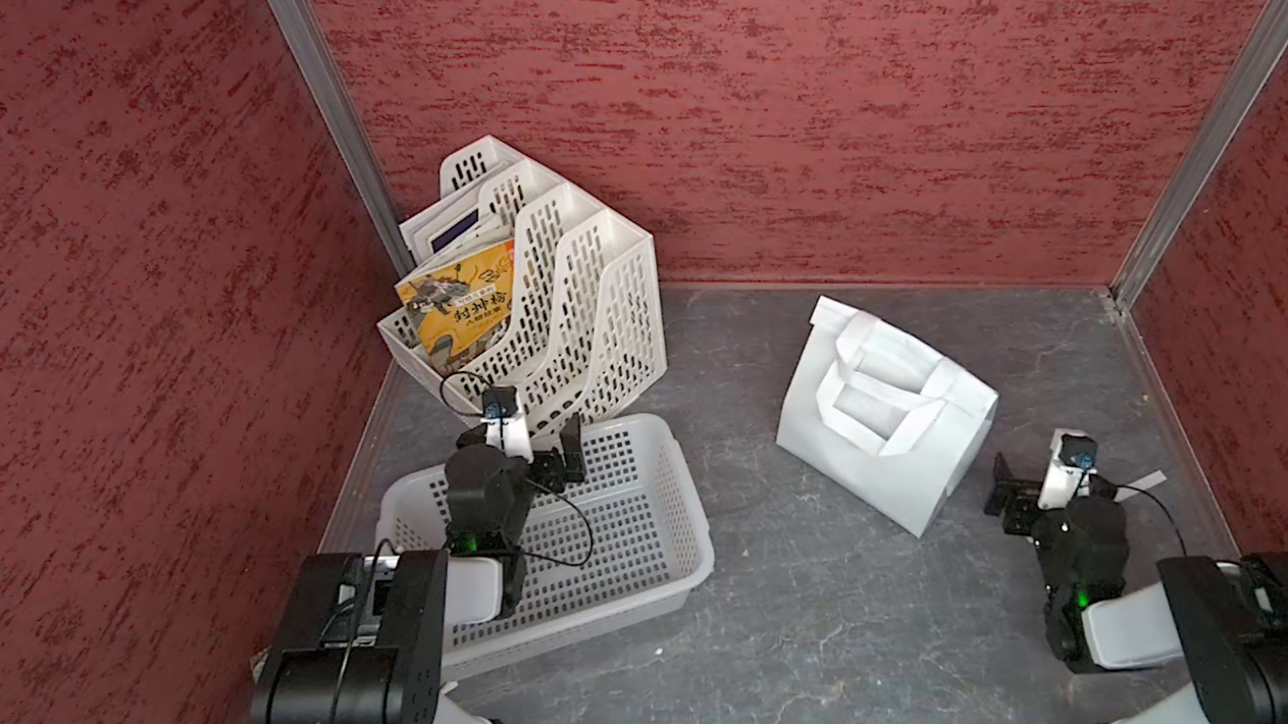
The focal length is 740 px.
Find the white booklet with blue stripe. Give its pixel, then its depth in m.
(444, 239), 0.951 m
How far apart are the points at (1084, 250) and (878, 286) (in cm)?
33.9
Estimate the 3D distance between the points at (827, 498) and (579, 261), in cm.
45.4
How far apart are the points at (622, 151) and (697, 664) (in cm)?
69.4
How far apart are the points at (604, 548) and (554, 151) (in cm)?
56.3
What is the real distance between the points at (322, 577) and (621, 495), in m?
0.496
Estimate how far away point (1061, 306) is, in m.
1.217
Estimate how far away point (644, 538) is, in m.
0.930
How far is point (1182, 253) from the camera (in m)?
1.127
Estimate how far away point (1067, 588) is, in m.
0.732
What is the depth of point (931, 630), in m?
0.878
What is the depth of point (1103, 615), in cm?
66.8
